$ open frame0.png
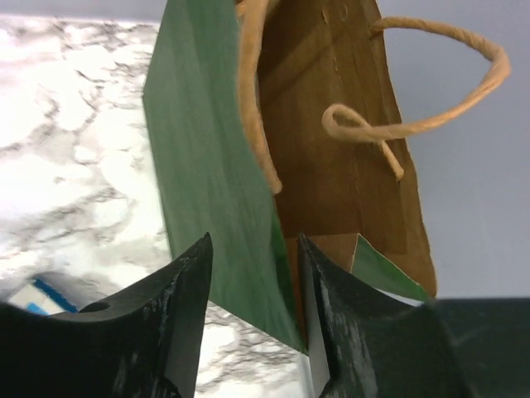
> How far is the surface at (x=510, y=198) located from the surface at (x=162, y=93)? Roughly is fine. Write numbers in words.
eleven inches
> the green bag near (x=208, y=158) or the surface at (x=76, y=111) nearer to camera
the green bag near (x=208, y=158)
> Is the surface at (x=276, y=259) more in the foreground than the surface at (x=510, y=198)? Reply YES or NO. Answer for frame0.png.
YES
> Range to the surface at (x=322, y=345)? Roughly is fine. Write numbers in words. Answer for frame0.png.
four inches
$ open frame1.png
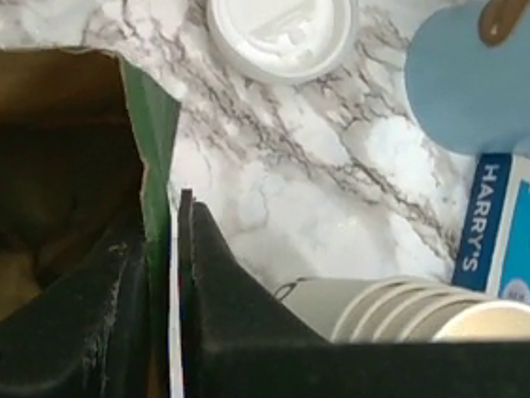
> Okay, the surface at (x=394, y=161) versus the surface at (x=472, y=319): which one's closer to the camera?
the surface at (x=472, y=319)
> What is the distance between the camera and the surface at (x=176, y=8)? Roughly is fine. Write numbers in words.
seventeen inches
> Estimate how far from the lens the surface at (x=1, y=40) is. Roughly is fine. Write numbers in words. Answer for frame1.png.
fifteen inches
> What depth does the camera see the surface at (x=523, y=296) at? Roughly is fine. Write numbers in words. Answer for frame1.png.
twenty inches
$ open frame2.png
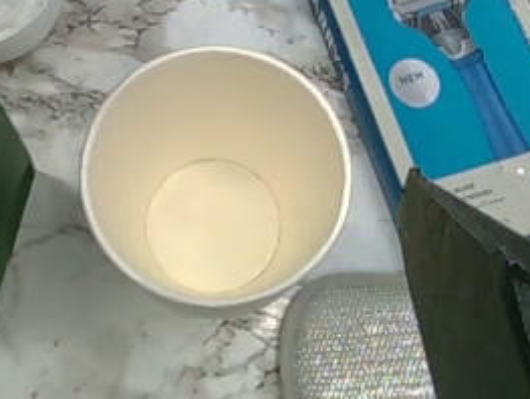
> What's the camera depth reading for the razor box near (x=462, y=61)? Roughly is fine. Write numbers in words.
seventeen inches
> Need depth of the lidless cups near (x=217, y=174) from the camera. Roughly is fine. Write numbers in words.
fourteen inches
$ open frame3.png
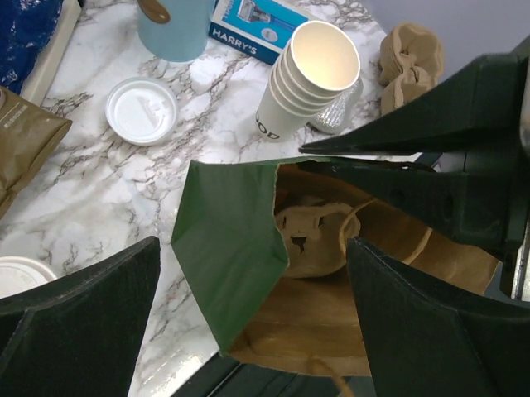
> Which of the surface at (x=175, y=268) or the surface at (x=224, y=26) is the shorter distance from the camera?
the surface at (x=175, y=268)
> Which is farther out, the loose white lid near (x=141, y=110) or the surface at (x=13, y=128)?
the loose white lid near (x=141, y=110)
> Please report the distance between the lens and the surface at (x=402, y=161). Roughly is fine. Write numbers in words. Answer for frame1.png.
twenty inches
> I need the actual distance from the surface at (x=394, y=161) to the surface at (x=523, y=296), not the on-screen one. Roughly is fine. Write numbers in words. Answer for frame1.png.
five inches
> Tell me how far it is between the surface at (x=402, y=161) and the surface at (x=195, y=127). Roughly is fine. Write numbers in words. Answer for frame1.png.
six inches
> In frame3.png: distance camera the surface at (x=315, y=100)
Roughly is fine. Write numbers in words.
fifteen inches
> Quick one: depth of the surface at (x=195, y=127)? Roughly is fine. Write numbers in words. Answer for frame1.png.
seventeen inches
